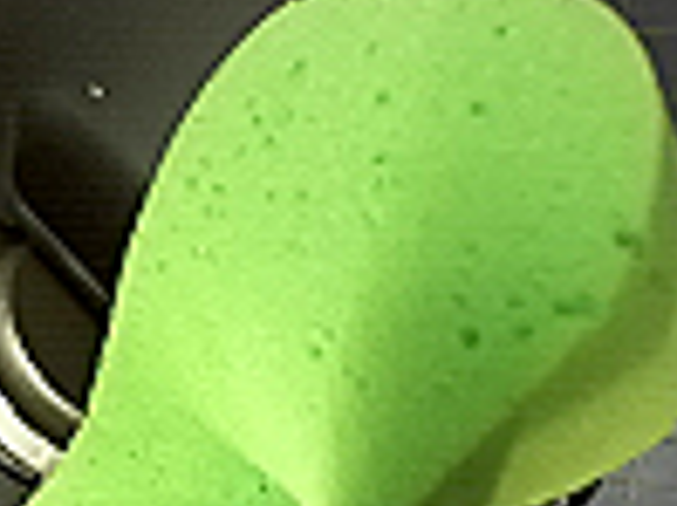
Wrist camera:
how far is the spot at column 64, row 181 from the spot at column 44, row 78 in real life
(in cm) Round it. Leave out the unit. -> 6
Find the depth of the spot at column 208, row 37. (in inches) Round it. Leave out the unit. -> 10
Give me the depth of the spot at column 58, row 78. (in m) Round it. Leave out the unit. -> 0.28
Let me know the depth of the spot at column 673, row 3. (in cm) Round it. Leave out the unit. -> 50
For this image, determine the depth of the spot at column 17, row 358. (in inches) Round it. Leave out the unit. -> 9
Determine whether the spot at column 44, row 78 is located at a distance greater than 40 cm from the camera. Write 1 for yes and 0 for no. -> 0
